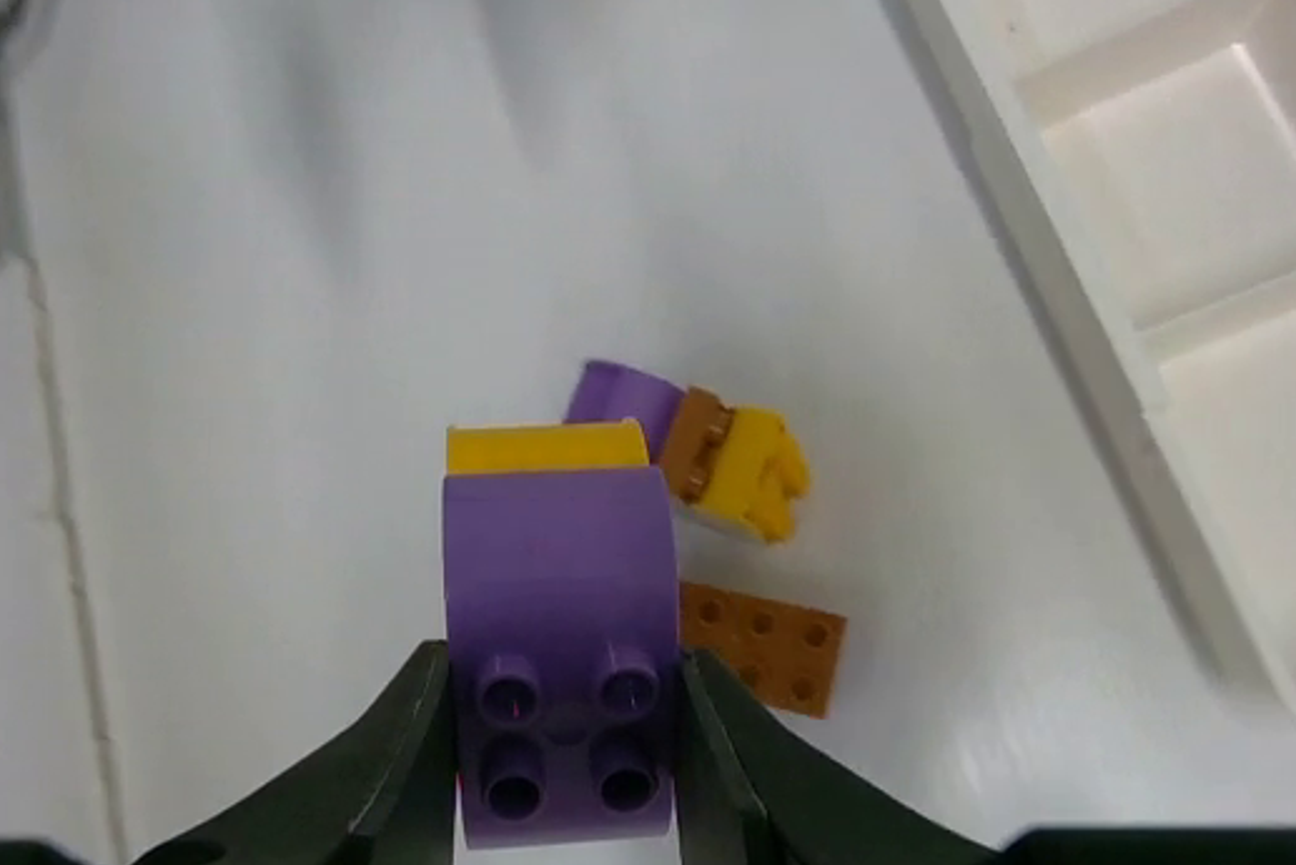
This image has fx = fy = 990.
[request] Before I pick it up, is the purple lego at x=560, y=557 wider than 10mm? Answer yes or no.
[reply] yes
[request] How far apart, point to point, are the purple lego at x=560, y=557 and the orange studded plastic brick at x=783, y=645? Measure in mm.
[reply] approximately 174mm
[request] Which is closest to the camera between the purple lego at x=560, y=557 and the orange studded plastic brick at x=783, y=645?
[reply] the purple lego
